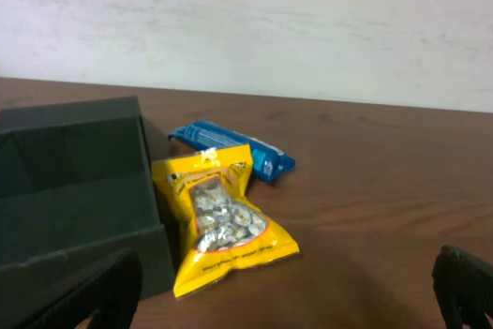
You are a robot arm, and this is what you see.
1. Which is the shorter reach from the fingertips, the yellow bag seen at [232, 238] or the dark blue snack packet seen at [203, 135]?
the yellow bag
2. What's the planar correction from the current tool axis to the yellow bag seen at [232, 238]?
4.7 cm left, 10.5 cm down
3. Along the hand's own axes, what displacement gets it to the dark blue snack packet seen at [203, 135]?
11.0 cm left, 6.9 cm down, 30.9 cm forward
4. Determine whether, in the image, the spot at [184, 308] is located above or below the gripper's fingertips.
below
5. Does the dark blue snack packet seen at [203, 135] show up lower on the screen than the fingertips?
no
